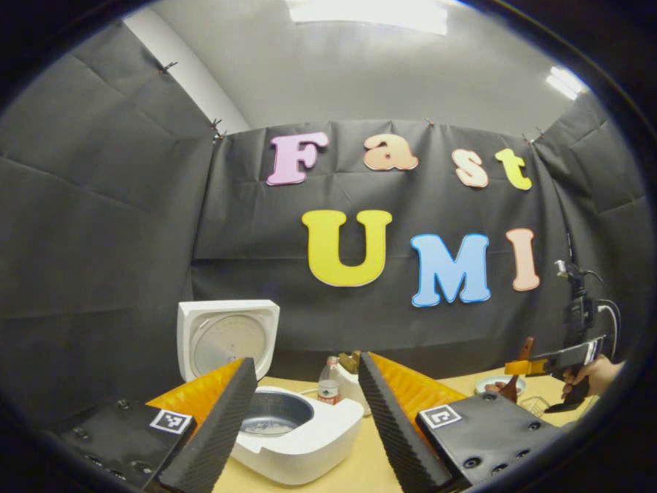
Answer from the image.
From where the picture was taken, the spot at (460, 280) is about 85.0 centimetres away.
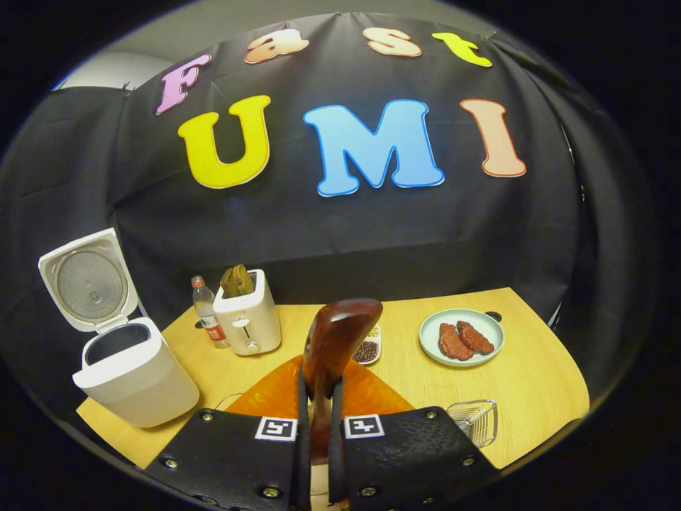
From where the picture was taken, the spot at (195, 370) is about 40.9 centimetres away.
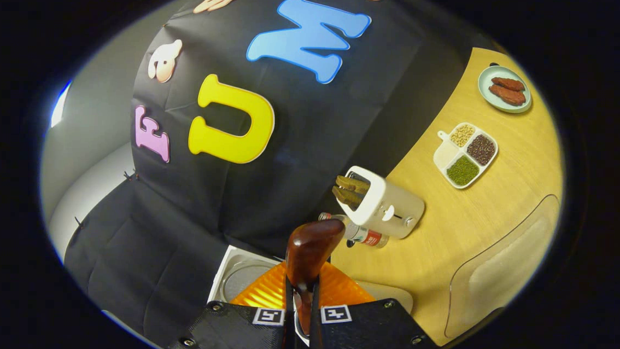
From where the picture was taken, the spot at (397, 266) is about 35.4 centimetres away.
